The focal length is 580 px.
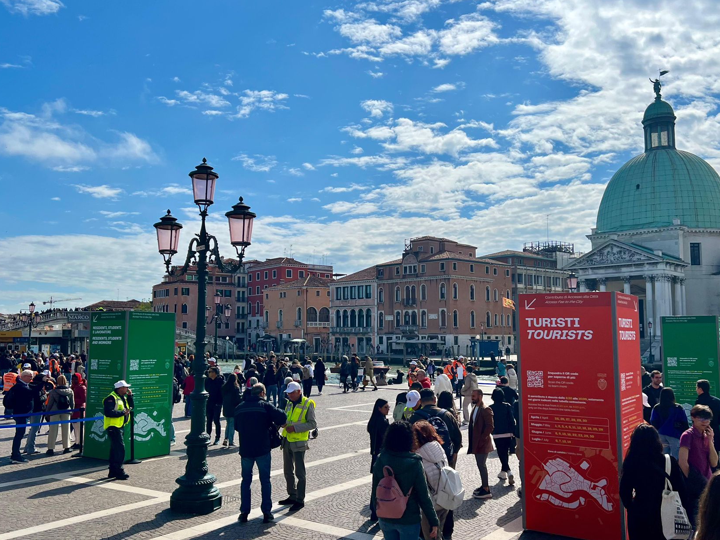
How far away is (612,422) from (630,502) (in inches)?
69.5

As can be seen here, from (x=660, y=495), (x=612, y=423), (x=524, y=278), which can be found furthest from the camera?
(x=524, y=278)

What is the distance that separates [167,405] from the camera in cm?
1172

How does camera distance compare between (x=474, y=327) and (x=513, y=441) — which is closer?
(x=513, y=441)

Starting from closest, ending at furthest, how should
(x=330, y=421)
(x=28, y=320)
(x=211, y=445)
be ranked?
1. (x=211, y=445)
2. (x=330, y=421)
3. (x=28, y=320)

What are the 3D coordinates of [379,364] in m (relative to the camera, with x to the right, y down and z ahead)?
(1.19, 5.73, 35.28)

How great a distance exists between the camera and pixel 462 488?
17.1 feet

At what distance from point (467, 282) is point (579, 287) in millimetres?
13364

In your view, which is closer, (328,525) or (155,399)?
(328,525)

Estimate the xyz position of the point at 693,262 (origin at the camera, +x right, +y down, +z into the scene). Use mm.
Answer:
(37171, -741, 65680)

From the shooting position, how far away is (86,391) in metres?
12.0

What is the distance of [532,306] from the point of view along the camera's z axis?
7179 mm

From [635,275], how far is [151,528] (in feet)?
211

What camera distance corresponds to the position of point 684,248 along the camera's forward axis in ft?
212

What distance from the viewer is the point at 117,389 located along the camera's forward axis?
10.1m

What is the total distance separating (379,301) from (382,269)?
3.95 metres

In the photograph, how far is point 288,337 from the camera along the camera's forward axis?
77023mm

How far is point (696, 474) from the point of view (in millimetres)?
6441

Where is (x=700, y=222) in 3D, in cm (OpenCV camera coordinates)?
(3731, -510, 6492)

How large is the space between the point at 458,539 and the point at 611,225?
69.3 metres

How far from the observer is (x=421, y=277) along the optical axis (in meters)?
66.0

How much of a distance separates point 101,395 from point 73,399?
1.28 meters
